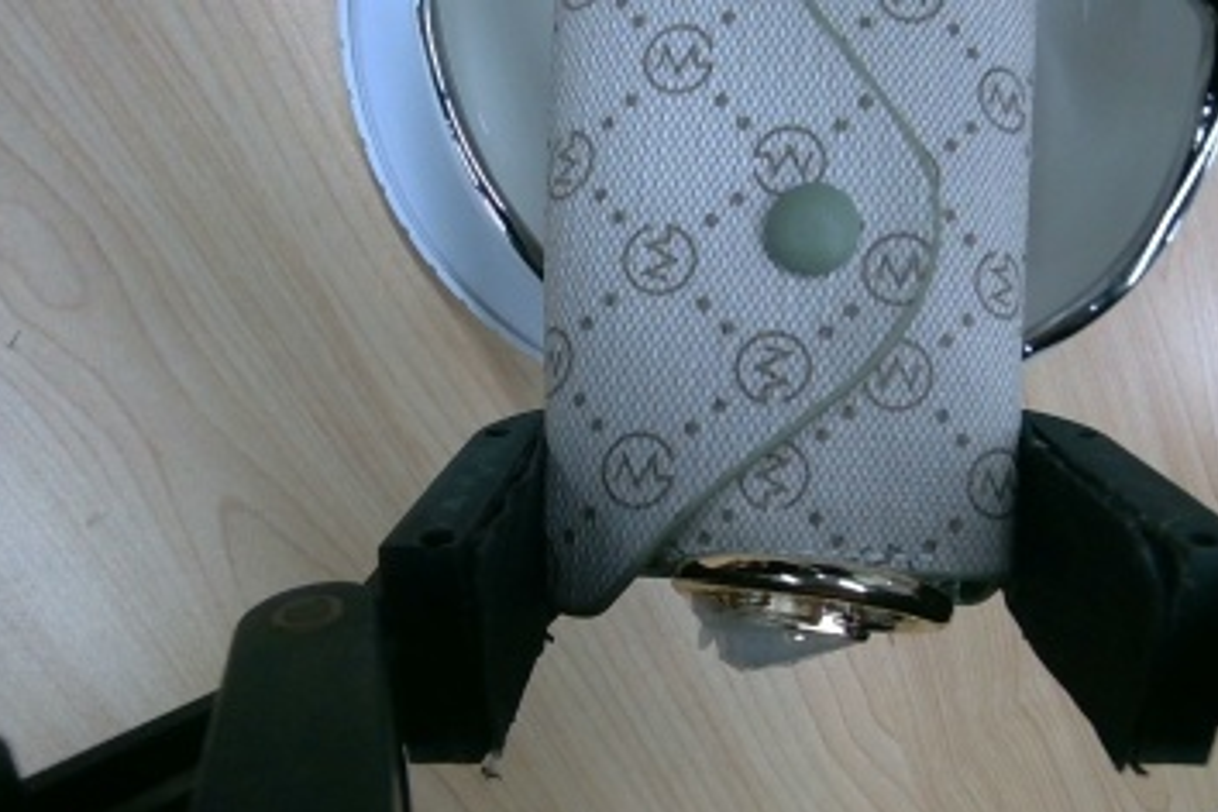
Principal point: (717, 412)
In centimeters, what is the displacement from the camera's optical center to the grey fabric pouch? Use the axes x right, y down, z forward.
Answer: [0.7, -1.1, 8.2]
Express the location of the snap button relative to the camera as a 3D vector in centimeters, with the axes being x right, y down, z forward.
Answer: [1.0, -2.0, 8.0]
